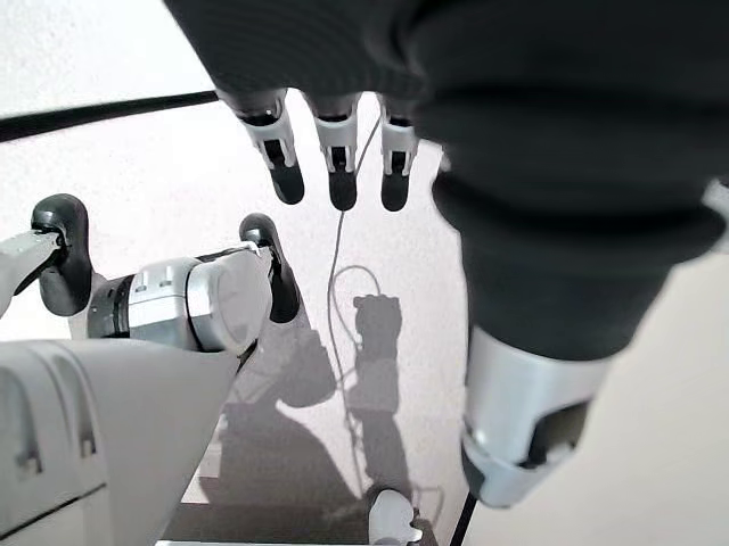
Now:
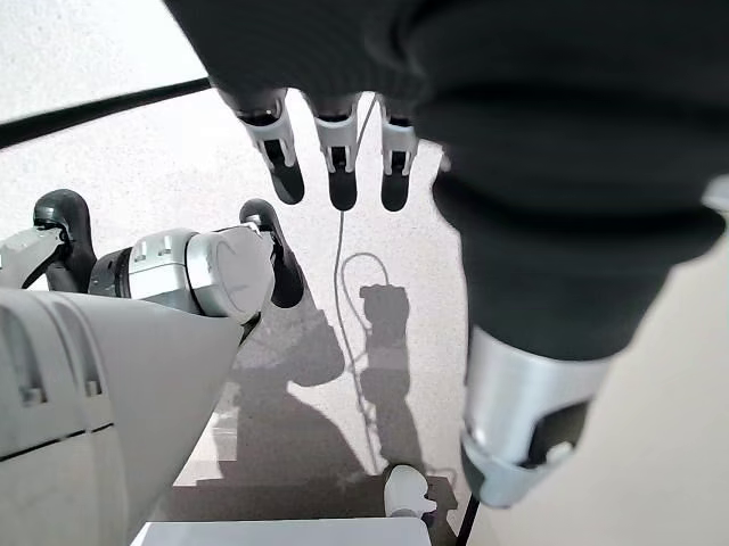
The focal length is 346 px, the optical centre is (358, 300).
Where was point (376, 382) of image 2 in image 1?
[365, 400]
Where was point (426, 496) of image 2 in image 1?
[412, 524]
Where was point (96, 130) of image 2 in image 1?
[100, 137]
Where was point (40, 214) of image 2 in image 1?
[38, 218]
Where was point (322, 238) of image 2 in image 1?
[320, 254]
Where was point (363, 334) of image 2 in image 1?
[354, 349]
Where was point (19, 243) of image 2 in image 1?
[15, 248]
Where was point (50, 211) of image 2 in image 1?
[49, 215]
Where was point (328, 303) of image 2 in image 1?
[321, 317]
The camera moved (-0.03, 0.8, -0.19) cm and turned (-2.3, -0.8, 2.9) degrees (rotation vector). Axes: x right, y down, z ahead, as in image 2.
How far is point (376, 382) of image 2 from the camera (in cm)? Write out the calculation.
Same point in image 1: (365, 400)
Lens distortion: small
Corrected for the turn = (365, 400) rotated by (2.3, 0.8, -2.9) degrees = (374, 385)
Shift in y = 385 - 382 = 3 px, too small to triangulate
Depth ≈ 70.0 cm
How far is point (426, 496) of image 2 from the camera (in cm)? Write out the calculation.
Same point in image 1: (412, 524)
Lens distortion: small
Corrected for the turn = (412, 524) rotated by (2.3, 0.8, -2.9) degrees = (426, 502)
Shift in y = 502 - 496 = 6 px, too small to triangulate
Depth ≈ 75.6 cm
